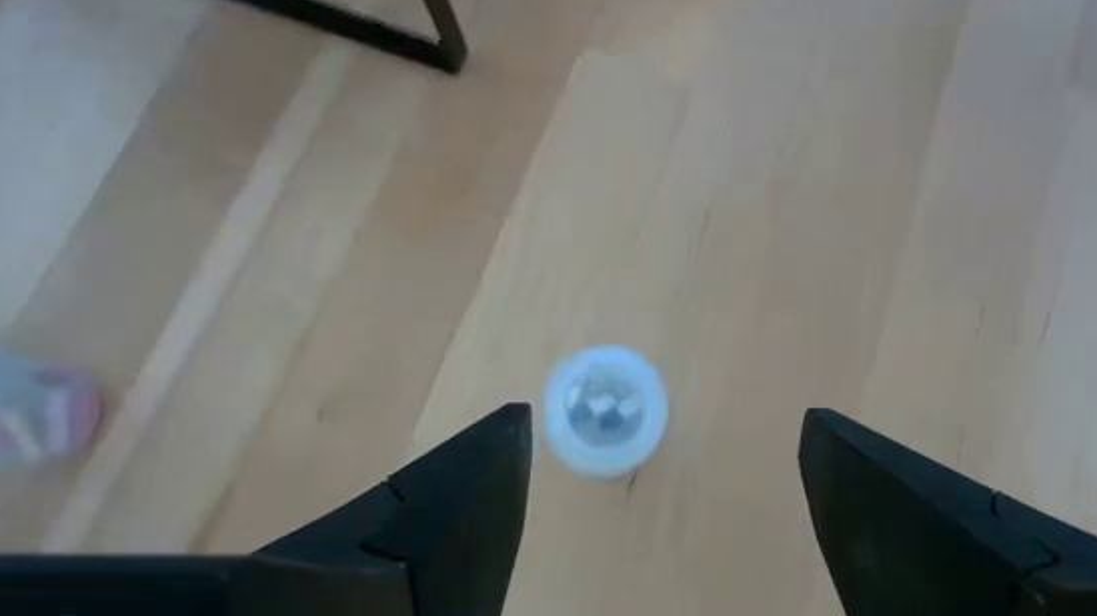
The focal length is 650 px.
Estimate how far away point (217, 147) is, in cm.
23.7
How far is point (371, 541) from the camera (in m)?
0.06
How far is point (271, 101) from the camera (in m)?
0.24
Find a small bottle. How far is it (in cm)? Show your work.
Pixel: (33, 403)
Opposite edges: (33, 363), (33, 463)
Apparent size = 463 - 363 = 100 px
Real size ≈ 3.1 cm
Distance from the camera = focal length * real size / apparent size = 650 * 3.1 / 100 = 20.1 cm
